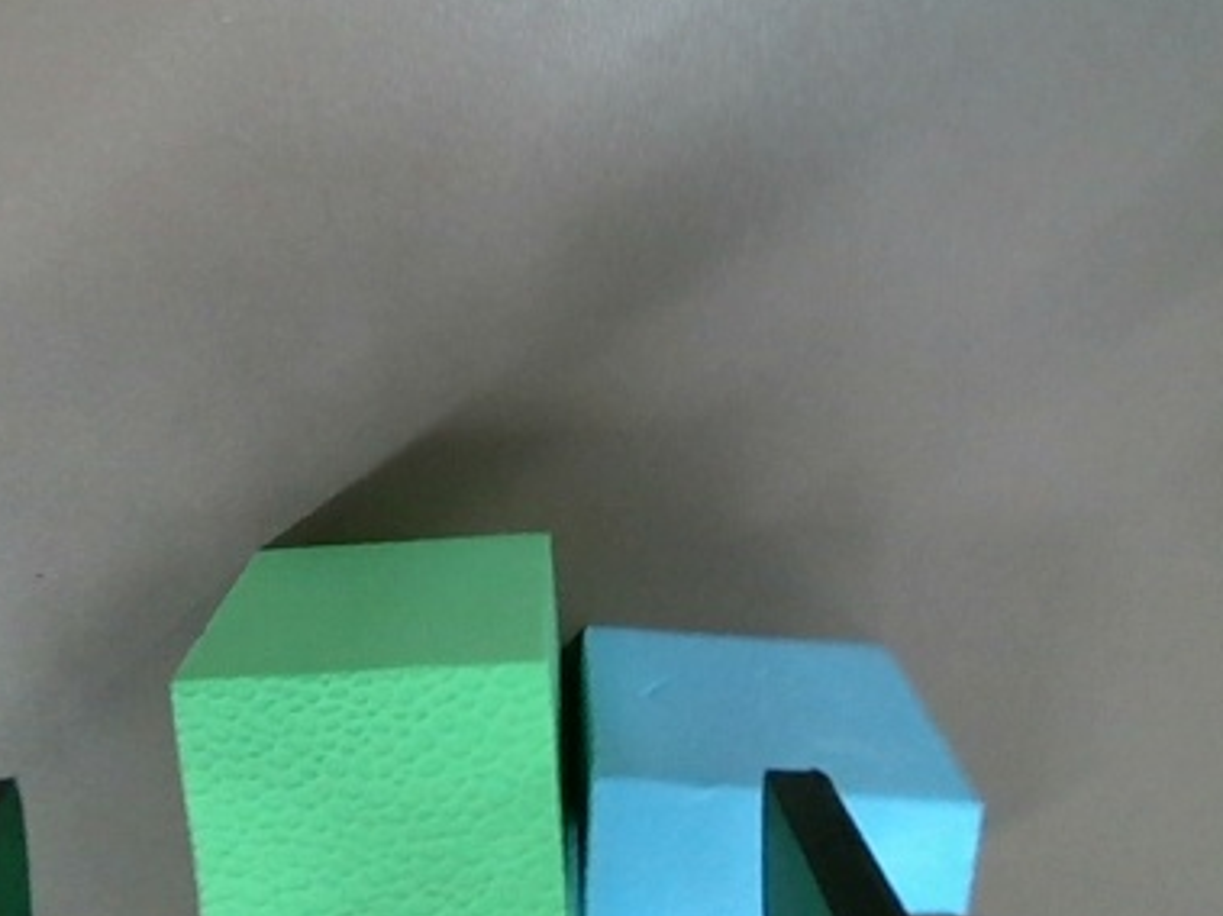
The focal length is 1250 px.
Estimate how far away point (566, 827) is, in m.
0.213
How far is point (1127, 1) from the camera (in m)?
0.225
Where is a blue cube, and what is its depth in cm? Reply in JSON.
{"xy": [688, 711], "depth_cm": 22.1}
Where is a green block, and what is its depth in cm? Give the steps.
Pixel: (366, 691)
Edge pixels: (186, 788), (557, 769)
Size in the image = √((557 - 186)² + (788 - 769)²) = 371 px
Actual size ≈ 5.9 cm
Depth = focal length × actual size / size in the image = 1250 × 5.9 / 371 = 19.9 cm
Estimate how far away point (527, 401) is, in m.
0.244
